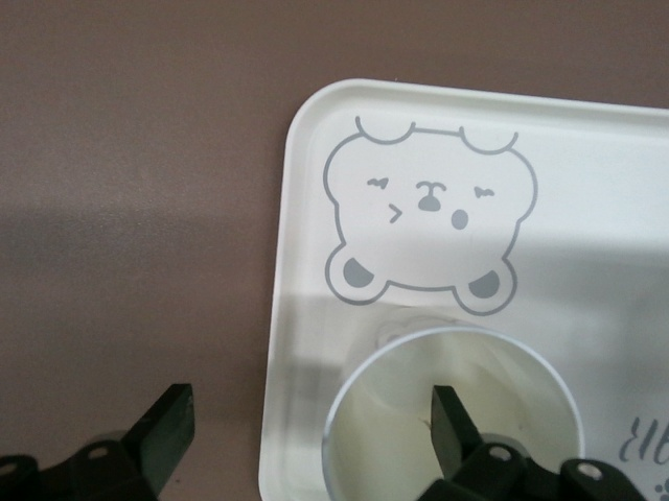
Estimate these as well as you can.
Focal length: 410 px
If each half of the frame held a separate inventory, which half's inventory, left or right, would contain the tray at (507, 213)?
Right.
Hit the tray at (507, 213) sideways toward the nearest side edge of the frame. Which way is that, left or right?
Right.
